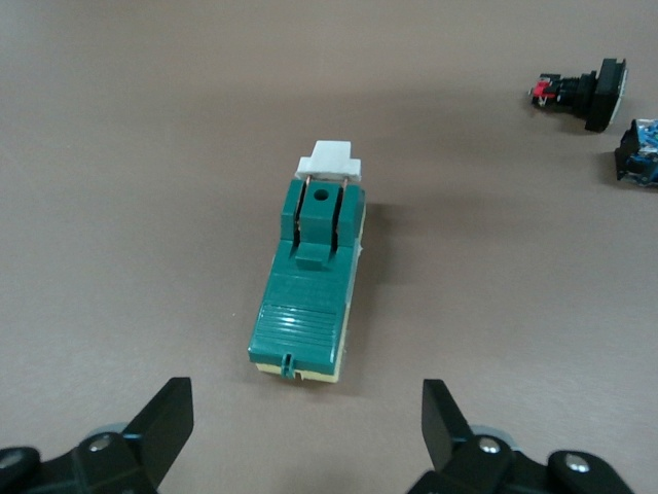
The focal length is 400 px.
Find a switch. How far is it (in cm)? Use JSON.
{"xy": [308, 278], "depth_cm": 21.6}
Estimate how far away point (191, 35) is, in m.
0.43
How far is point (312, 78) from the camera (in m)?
0.38
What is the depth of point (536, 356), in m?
0.22
